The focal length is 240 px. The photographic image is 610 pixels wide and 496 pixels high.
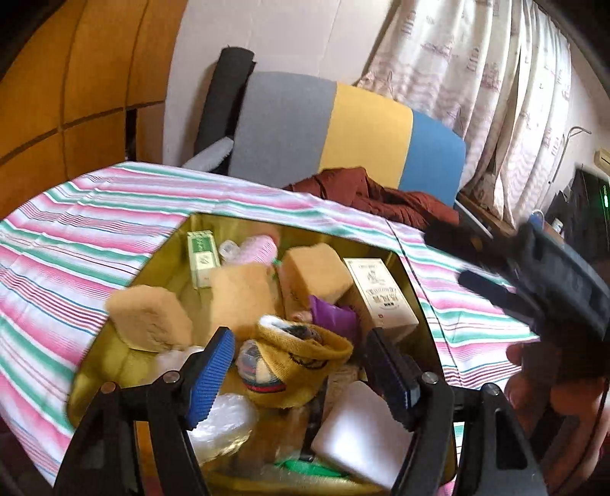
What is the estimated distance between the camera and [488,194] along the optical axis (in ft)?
3.37

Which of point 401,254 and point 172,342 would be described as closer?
point 172,342

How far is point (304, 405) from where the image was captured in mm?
147

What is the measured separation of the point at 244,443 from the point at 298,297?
0.14 m

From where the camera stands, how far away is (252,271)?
8.24 inches

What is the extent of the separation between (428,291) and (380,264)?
145 millimetres

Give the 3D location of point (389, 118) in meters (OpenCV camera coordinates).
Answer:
(0.394, -0.648, 0.823)

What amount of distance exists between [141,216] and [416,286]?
456mm

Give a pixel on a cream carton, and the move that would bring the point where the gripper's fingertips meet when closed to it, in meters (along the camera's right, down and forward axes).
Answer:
(381,296), offset (0.079, -0.006, 0.084)

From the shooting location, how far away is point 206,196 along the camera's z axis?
0.40 m

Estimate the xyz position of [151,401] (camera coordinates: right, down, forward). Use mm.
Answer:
(-49, 45, 57)

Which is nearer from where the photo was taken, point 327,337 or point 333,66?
point 327,337

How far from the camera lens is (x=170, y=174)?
45.7 centimetres

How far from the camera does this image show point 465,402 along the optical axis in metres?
0.06

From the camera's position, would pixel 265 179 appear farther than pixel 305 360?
Yes

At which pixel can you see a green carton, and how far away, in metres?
[202, 258], 0.237 metres

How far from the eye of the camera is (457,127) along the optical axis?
0.92m

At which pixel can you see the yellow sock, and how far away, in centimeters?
(301, 363), 13.0 centimeters

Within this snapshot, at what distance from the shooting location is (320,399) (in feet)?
0.49

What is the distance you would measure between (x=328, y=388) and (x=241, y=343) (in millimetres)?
75

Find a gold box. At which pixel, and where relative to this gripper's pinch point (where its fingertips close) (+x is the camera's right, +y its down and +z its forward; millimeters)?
(114, 347), offset (-151, 32, 9)

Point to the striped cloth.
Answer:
(95,214)
